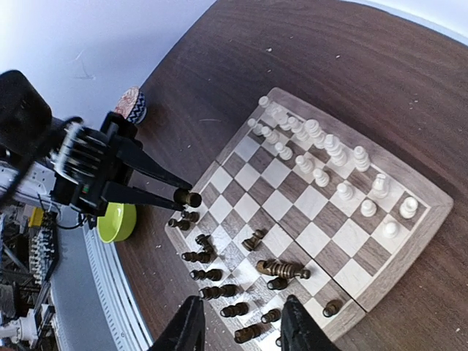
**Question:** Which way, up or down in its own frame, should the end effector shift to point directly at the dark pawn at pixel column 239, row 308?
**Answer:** Shift down.

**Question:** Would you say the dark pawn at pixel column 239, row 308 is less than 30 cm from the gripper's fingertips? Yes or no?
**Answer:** Yes

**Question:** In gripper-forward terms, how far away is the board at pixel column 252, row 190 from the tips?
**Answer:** 22.2 cm in the pointing direction.

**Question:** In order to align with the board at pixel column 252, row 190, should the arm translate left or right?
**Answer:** Going by the photo, right.

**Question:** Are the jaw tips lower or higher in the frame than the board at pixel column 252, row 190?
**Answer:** The jaw tips are lower in the frame.

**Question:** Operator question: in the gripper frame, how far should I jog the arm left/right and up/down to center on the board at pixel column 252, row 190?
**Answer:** You'd move 1.7 cm to the right and 6.1 cm down.

